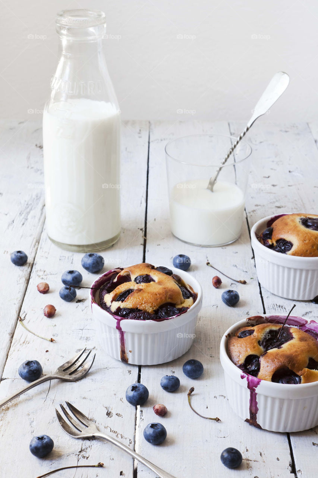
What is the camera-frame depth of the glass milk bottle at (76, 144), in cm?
119.8
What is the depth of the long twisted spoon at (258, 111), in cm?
124.5
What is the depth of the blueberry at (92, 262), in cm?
121.4
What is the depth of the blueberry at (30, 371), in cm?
107.5
